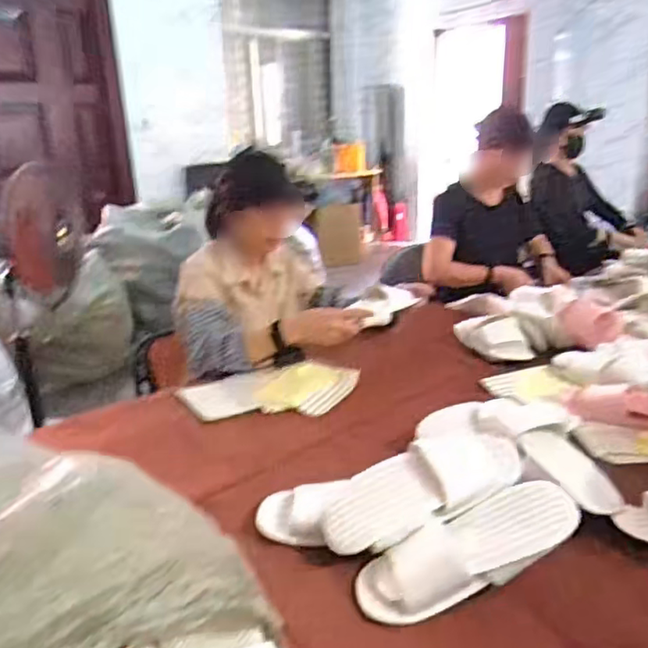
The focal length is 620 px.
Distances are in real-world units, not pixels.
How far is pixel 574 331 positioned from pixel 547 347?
0.452ft

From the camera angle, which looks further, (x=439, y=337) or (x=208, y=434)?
(x=439, y=337)

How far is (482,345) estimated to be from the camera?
1.371 m

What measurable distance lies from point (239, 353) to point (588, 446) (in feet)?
2.268

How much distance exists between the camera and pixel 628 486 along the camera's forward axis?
904 mm

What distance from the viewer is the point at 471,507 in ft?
2.459

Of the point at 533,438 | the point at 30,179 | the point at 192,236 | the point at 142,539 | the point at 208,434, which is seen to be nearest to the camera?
the point at 142,539

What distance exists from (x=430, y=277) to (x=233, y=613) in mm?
1688

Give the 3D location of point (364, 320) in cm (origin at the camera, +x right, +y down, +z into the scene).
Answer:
(8.3, -0.7, 127.5)

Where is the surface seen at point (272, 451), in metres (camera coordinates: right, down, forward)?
(-0.088, 0.216, 1.041)

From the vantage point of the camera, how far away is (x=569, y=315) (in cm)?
143.9

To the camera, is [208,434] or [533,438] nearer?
[533,438]

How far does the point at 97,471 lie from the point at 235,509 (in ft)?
0.870

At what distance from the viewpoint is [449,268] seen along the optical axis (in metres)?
2.133

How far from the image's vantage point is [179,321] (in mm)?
1397

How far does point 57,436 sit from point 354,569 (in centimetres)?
63.5

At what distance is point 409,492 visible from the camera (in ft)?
2.576

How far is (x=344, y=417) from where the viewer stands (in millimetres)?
1100

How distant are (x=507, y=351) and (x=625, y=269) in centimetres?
105.9

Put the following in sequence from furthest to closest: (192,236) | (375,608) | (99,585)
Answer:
1. (192,236)
2. (375,608)
3. (99,585)

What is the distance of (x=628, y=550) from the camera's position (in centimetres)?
73.1

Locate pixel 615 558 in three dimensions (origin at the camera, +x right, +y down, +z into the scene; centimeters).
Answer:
(34.1, 27.4, 72.0)

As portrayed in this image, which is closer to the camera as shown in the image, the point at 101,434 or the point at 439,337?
the point at 101,434
